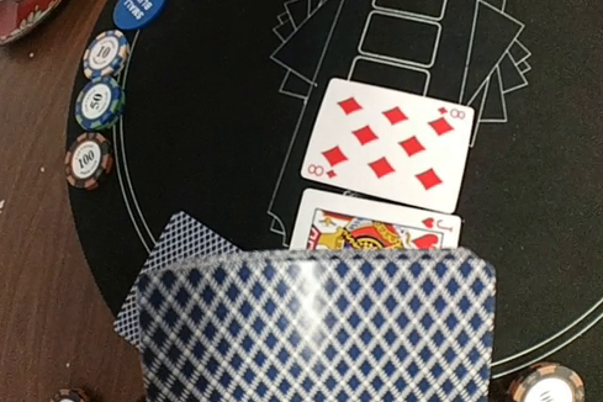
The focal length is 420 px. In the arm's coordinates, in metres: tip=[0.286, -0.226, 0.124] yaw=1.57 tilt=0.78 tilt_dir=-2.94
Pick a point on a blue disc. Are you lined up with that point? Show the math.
Blue disc: pixel (141, 4)
Spot straight below the gripper: (327, 373)
Error right in the image ≈ -0.166 m
Error up in the image ≈ 0.225 m
Image right, in the arm's axes = (cos(yaw), sin(yaw)) = (cos(1.57), sin(1.57)) = (0.001, 1.000)
Image up, in the arm's axes = (-sin(yaw), cos(yaw)) = (-1.000, 0.001)
Move = error right × image right + error up × image up = -0.166 × (0.001, 1.000) + 0.225 × (-1.000, 0.001) = (-0.225, -0.166) m
Goal = tip + move = (0.286, -0.226) + (-0.225, -0.166) = (0.061, -0.392) m
Length of the move = √((-0.225)² + (-0.166)²) = 0.280 m
Lined up (within 0.02 m)? 0.280 ≥ 0.02, so no
